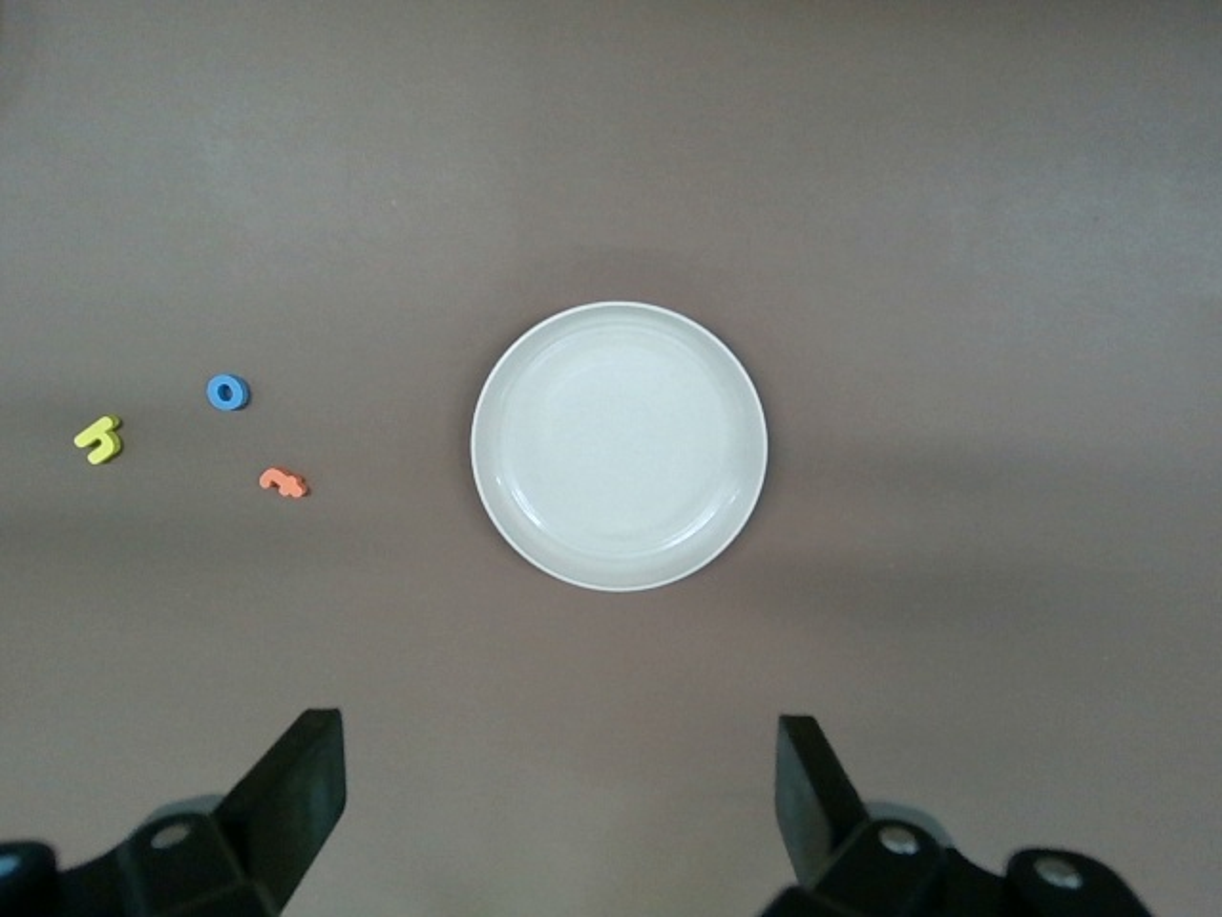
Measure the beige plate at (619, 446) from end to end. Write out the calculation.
True size ≈ 20.0 cm
Edges: (470, 447), (768, 447)
Size in pixels = 768 - 470 = 298 px
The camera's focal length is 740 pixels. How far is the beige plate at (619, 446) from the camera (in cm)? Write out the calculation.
Distance = focal length × true size / size in pixels = 740 × 20.0 / 298 = 49.7 cm
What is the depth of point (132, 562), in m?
0.55
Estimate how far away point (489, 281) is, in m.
0.50
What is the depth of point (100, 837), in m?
0.61
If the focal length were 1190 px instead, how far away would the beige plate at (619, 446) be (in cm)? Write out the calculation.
Distance = focal length × true size / size in pixels = 1190 × 20.0 / 298 = 79.9 cm
